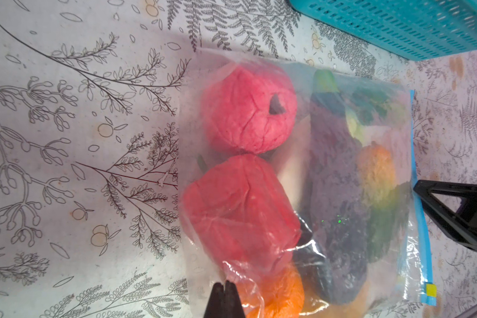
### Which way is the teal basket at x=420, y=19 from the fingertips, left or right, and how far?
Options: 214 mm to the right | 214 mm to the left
214 mm to the right

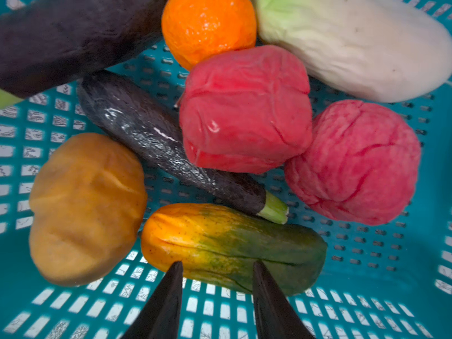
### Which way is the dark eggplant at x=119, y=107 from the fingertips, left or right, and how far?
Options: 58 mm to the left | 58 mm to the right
58 mm to the left

